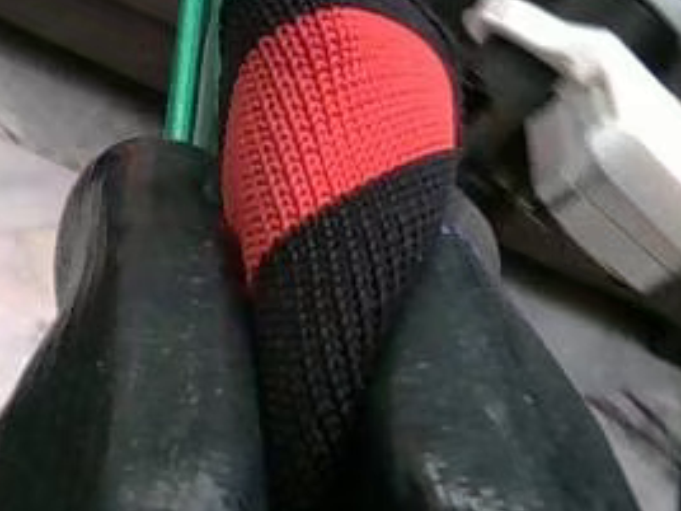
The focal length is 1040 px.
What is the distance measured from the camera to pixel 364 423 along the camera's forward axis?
2.38 inches

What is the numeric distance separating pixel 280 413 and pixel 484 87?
0.23m

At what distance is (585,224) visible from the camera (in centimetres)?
27.3

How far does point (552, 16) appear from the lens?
294 mm

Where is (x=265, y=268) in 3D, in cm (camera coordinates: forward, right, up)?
(6.4, -0.5, -0.1)

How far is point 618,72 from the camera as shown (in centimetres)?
27.1

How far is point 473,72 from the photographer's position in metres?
0.28

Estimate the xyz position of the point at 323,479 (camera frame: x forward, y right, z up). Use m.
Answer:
(0.061, -0.001, -0.013)

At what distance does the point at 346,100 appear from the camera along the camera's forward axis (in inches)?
2.55

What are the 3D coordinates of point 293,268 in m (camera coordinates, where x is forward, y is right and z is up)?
(0.063, -0.003, -0.001)

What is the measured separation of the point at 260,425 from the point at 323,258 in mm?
10

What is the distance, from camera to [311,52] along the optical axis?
0.214 ft

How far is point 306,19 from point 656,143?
0.21 metres

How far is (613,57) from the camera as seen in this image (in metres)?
0.28

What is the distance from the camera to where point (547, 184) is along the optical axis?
0.901 feet
